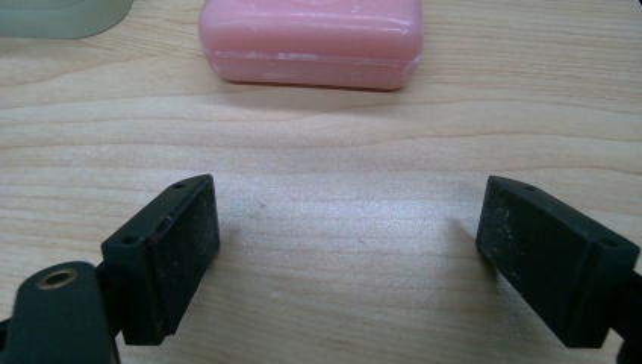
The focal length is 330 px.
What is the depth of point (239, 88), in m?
0.13
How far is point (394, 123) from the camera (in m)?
0.12
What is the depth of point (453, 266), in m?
0.10
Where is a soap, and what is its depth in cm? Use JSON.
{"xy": [338, 43], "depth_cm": 10.8}
